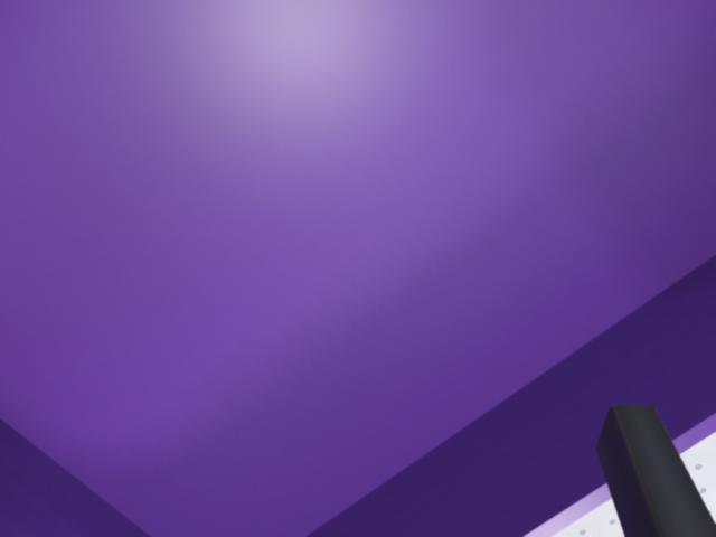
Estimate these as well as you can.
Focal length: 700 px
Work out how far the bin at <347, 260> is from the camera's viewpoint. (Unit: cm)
24.4 centimeters

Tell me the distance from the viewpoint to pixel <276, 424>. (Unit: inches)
10.5 inches

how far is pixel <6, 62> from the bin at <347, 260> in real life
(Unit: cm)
12.2 centimeters

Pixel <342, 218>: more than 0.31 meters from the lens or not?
No

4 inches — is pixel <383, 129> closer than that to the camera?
No

